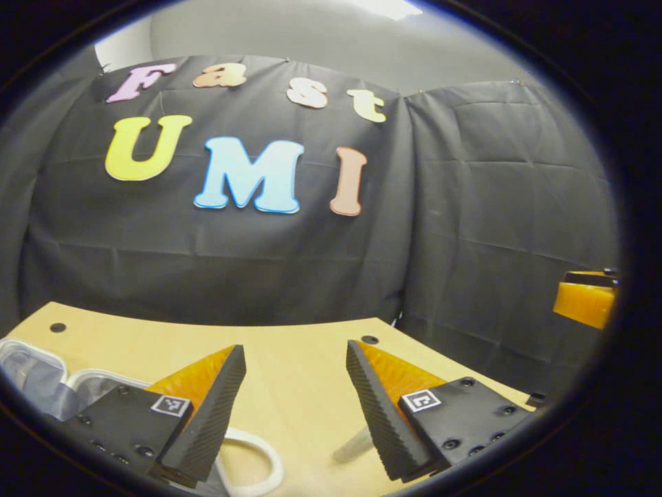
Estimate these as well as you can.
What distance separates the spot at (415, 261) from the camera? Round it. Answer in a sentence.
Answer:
The distance between the lens and the spot at (415, 261) is 92 cm.
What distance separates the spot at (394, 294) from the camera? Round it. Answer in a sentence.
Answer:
The distance between the lens and the spot at (394, 294) is 102 cm.
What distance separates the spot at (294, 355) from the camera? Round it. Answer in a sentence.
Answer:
The distance between the lens and the spot at (294, 355) is 50 cm.
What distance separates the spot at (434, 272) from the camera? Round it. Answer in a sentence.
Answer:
The distance between the lens and the spot at (434, 272) is 84 cm.
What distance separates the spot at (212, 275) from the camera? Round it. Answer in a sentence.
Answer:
The distance between the lens and the spot at (212, 275) is 72 cm.
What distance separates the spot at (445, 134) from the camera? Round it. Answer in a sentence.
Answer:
The distance between the lens and the spot at (445, 134) is 79 cm.
